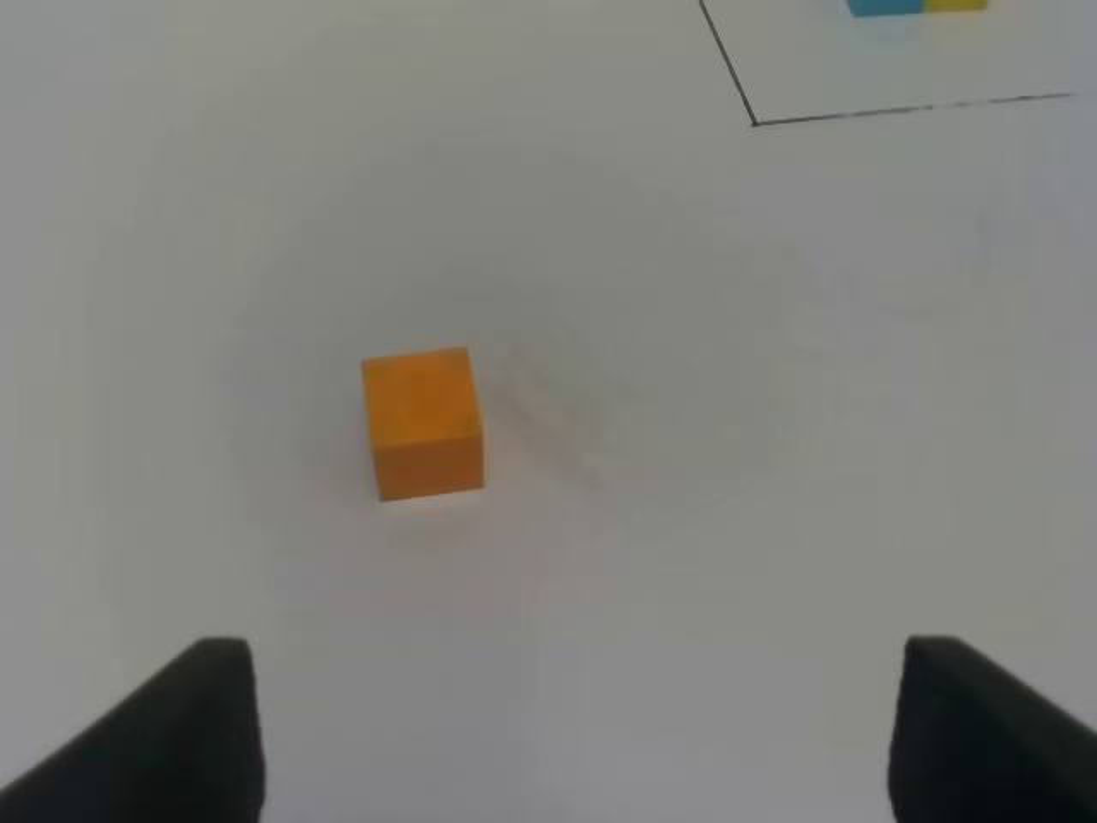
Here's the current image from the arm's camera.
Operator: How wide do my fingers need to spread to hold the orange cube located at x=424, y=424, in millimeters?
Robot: 38 millimeters.
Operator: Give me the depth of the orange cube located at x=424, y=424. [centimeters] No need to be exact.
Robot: 36 centimeters.
